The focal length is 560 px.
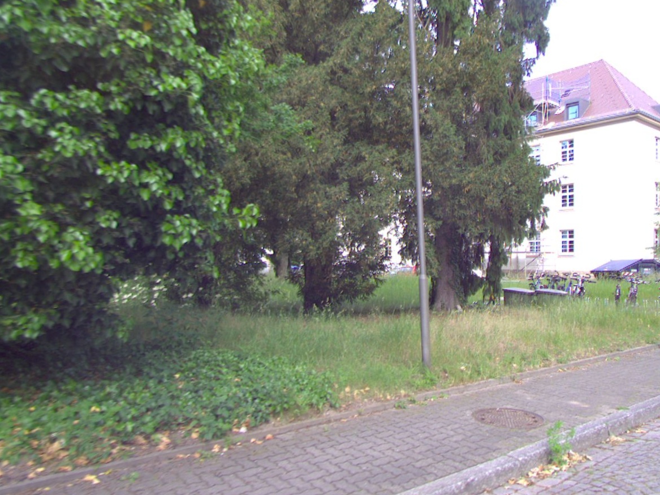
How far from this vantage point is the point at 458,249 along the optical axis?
16513 mm

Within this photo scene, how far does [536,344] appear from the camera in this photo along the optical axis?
879cm

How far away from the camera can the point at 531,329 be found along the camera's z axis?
29.5 ft

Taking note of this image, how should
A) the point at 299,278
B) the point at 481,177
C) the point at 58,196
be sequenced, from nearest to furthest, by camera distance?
the point at 58,196
the point at 481,177
the point at 299,278

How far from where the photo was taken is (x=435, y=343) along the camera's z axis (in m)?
7.53

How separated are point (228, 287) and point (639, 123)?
118 ft

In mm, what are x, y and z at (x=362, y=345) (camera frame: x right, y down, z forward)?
(450, 1267, 7515)

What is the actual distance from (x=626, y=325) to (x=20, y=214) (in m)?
10.8

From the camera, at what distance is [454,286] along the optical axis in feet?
48.6

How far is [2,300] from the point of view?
14.2 feet

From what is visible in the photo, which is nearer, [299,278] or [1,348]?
[1,348]

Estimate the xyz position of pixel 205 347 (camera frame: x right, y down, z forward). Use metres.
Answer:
(-1.54, 1.20, 7.11)

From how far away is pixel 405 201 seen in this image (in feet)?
36.2

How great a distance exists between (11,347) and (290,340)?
336cm

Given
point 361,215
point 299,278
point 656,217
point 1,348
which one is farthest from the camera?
point 656,217

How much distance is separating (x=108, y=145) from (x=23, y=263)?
3.39 ft

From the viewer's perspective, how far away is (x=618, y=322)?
35.6ft

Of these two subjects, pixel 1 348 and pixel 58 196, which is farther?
pixel 1 348

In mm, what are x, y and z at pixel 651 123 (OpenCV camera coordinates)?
(24075, -8965, 40729)

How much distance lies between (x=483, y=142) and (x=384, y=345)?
6.22 metres

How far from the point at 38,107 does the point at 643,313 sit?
491 inches

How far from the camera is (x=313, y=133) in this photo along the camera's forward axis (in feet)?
30.1

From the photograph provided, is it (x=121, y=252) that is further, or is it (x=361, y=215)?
(x=361, y=215)
